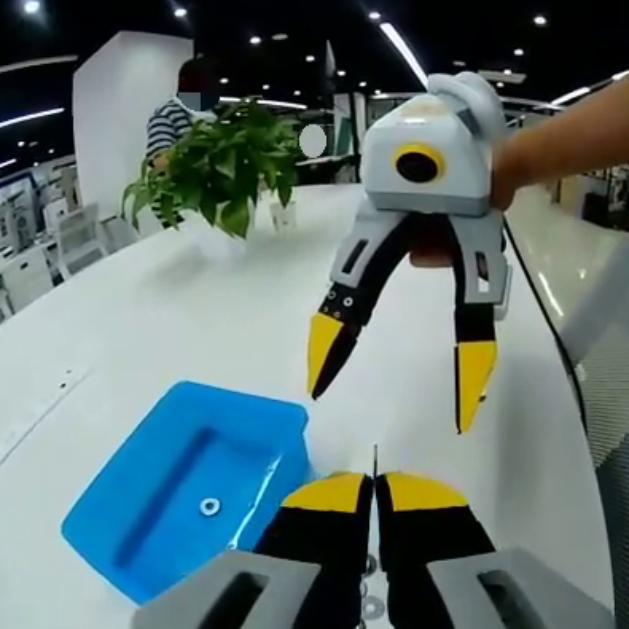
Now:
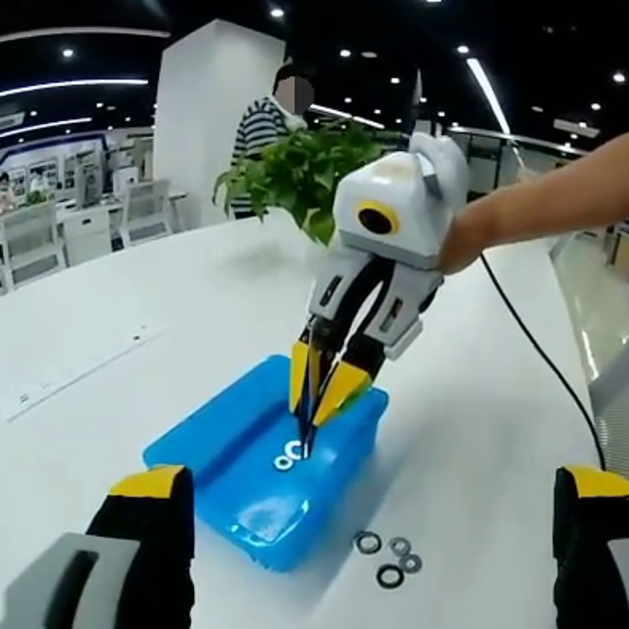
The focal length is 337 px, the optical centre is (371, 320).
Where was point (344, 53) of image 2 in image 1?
[254, 40]
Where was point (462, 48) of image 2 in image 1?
[374, 14]
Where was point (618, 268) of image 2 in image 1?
[564, 205]
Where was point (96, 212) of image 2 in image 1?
[31, 254]
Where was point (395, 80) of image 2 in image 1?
[310, 58]
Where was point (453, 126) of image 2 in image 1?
[375, 94]
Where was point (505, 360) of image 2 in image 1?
hidden
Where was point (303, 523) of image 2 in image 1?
hidden
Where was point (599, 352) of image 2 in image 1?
[560, 291]
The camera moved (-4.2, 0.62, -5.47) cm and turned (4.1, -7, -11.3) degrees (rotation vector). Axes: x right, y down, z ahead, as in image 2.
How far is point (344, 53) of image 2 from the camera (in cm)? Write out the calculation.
In image 1: (254, 40)
Lens distortion: too large to triangulate
Depth ≈ 330.3 cm
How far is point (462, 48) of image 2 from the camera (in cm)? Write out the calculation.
In image 1: (374, 14)
Lens distortion: too large to triangulate
Depth ≈ 292.3 cm
